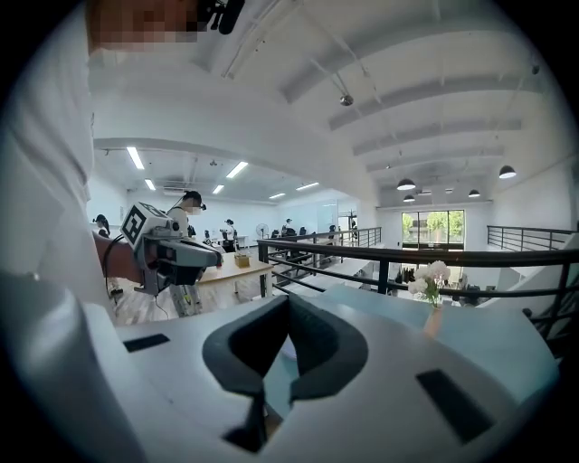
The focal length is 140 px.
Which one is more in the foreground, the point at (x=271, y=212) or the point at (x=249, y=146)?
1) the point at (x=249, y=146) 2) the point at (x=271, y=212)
1
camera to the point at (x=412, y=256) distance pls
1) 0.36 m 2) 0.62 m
2
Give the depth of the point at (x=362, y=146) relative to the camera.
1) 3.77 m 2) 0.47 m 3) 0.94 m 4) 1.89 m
1
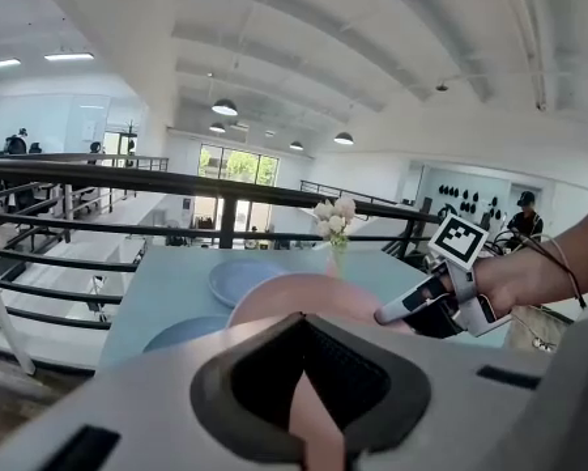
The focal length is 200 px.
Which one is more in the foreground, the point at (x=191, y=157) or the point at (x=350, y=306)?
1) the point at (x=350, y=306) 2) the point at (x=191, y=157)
1
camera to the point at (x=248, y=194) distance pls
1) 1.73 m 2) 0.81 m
2
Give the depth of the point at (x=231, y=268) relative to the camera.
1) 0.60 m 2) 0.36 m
1
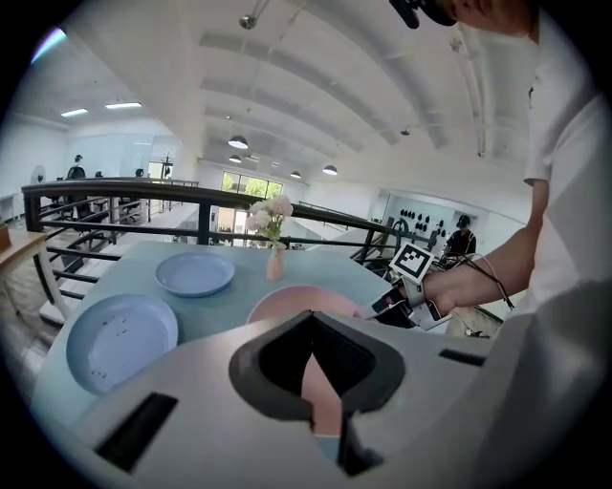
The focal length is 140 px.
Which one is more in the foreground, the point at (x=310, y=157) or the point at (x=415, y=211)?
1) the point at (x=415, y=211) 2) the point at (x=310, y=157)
1
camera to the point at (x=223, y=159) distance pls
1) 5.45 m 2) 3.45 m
1
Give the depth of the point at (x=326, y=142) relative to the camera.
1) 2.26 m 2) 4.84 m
2
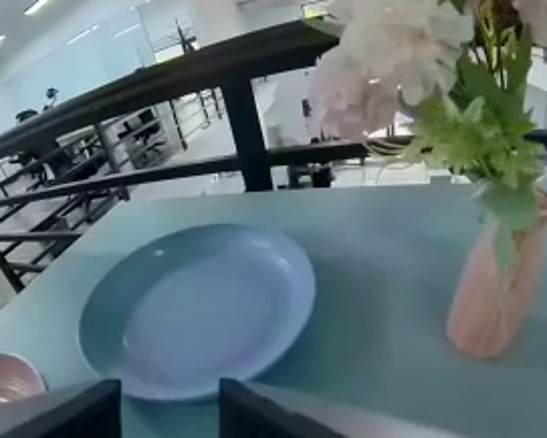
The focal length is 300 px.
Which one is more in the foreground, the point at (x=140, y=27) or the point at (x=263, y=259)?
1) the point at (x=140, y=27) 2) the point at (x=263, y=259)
2
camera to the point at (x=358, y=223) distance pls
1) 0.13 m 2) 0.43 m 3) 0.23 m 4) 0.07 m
2
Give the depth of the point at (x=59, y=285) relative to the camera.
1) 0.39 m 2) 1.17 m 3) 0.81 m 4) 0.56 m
1
